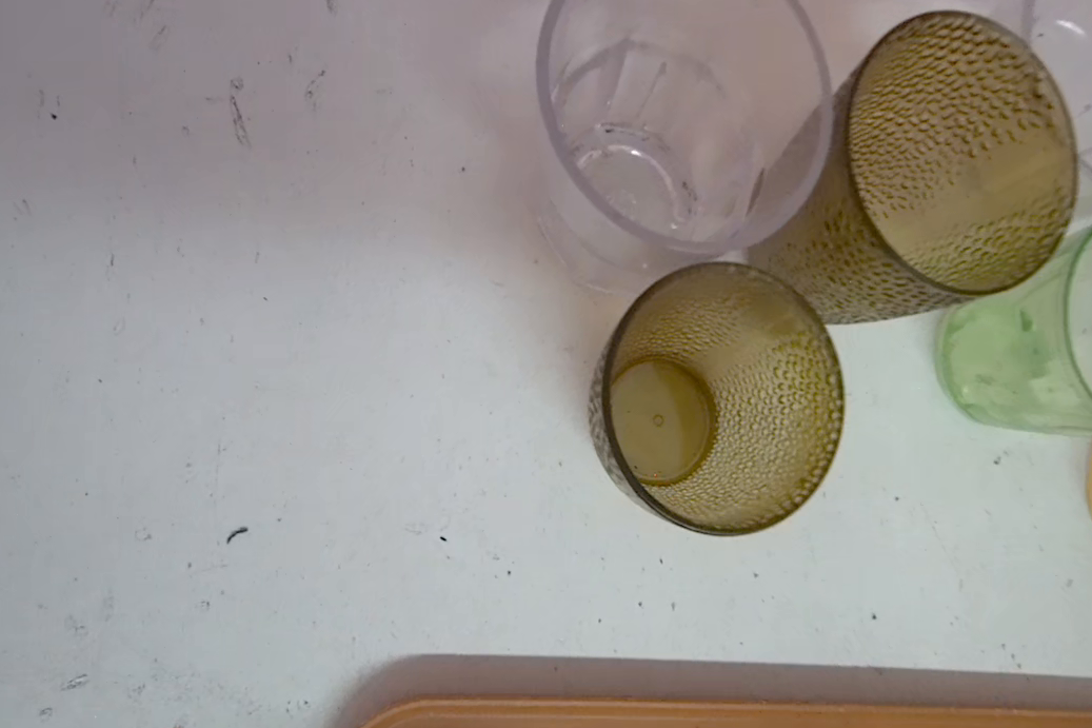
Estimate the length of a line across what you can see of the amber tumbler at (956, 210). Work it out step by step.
True size ≈ 7.5 cm
Edge pixels: (834, 105), (1030, 274)
Apparent size = sqrt((1030 - 834)^2 + (274 - 105)^2) = 259 px
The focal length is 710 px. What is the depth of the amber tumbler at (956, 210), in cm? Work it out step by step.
Distance = focal length * true size / apparent size = 710 * 7.5 / 259 = 20.6 cm
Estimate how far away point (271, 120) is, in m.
0.250
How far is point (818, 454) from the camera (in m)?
0.213
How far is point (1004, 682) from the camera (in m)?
0.309
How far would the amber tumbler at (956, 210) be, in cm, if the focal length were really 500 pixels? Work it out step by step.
Distance = focal length * true size / apparent size = 500 * 7.5 / 259 = 14.5 cm
